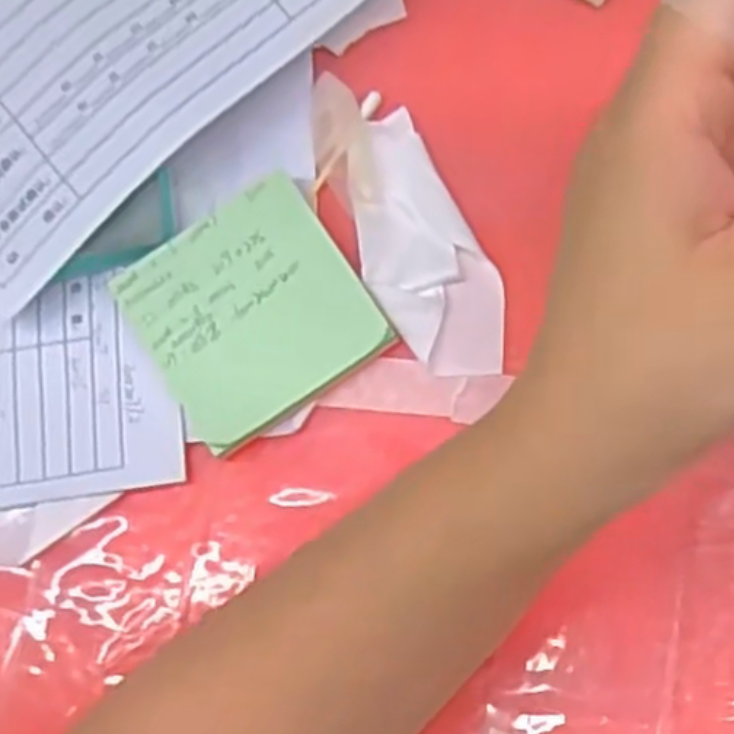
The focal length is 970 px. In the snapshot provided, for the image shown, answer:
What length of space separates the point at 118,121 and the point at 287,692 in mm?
224

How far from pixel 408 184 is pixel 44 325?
0.478 feet

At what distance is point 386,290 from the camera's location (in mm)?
356

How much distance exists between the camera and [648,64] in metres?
0.209

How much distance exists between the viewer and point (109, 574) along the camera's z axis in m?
0.363

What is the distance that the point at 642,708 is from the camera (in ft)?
0.970

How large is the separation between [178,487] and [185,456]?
11 mm

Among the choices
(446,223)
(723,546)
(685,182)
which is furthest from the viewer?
(446,223)

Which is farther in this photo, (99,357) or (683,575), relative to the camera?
(99,357)

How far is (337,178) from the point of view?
37.8 centimetres

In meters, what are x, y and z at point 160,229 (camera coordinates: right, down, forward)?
(-0.072, -0.047, 0.384)

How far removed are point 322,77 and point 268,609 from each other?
0.710 ft

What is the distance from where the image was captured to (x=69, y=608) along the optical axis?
362 millimetres

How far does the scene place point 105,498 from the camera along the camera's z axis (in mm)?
370

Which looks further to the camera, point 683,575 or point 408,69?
point 408,69

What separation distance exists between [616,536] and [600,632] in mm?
33

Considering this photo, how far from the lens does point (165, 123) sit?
383 mm

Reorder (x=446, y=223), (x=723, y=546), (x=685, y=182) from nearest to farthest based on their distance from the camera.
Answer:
(x=685, y=182) < (x=723, y=546) < (x=446, y=223)

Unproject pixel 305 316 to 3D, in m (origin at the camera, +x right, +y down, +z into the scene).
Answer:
(-0.020, -0.016, 0.358)

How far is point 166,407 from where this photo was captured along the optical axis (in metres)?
0.369

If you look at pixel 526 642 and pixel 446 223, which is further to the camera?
pixel 446 223

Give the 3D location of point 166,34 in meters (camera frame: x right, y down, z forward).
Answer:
(-0.068, -0.115, 0.388)

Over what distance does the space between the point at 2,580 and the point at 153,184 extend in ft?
0.502
